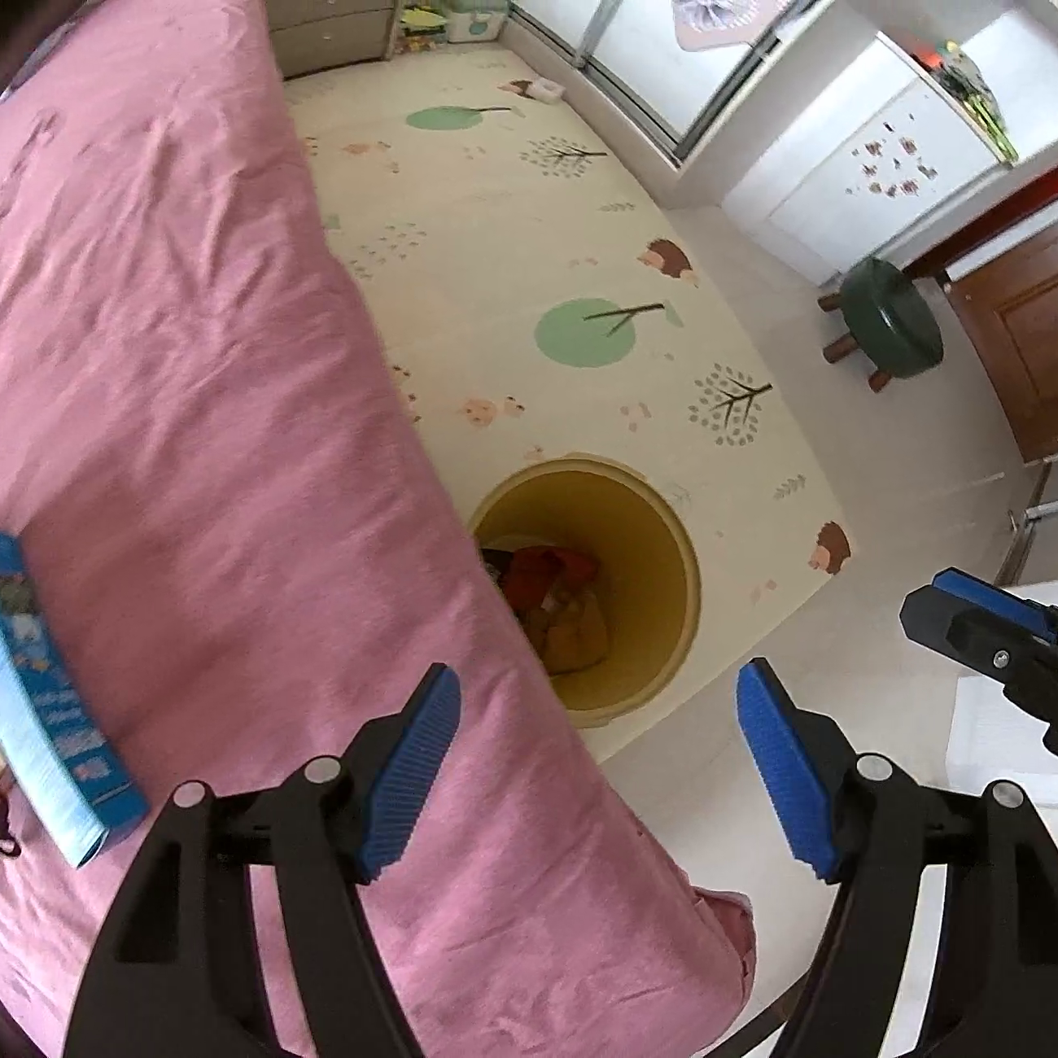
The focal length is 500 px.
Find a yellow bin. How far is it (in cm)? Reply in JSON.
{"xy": [589, 504], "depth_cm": 62.7}
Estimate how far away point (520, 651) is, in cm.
25.6
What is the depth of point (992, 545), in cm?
140.3
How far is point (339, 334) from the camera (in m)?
0.24
